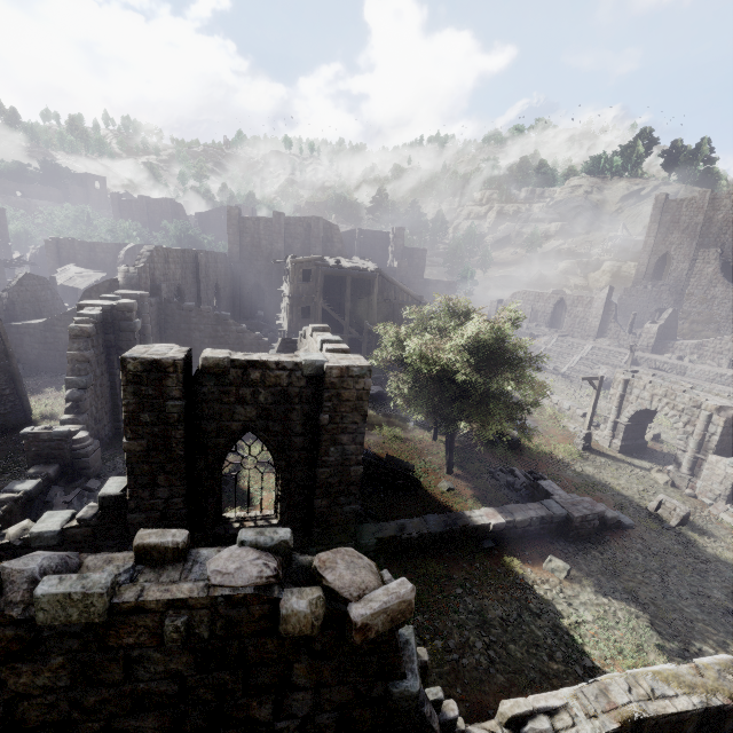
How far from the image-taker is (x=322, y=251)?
1665 inches

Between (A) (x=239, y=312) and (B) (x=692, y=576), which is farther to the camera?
(A) (x=239, y=312)

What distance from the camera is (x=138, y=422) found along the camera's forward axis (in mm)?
8695

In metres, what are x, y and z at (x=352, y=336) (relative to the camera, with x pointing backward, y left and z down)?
(-30.22, 1.18, -2.50)

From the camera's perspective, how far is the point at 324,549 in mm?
11141

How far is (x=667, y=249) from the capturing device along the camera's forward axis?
171 feet

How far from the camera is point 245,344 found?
2784 cm

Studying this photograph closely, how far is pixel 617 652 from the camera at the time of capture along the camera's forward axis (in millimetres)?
9883

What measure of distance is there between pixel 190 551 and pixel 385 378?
2720cm

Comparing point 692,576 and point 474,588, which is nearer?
point 474,588

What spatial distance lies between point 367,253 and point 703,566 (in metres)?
46.3

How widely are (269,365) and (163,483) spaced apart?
396 centimetres

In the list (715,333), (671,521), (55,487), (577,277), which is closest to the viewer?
(55,487)

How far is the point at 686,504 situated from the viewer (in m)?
18.1

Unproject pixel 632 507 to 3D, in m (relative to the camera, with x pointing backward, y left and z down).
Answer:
(-17.19, -12.49, 6.63)

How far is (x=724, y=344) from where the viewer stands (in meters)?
33.5

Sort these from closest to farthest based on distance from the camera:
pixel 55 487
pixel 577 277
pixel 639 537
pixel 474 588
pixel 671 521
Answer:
1. pixel 474 588
2. pixel 55 487
3. pixel 639 537
4. pixel 671 521
5. pixel 577 277

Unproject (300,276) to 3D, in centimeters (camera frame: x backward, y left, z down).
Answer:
(-2820, 507, -692)

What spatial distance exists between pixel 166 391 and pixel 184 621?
6413 millimetres

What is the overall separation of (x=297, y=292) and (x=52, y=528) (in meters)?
21.8

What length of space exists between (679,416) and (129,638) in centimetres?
2540

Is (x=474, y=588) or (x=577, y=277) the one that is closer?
(x=474, y=588)

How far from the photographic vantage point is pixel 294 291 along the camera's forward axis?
2841 cm
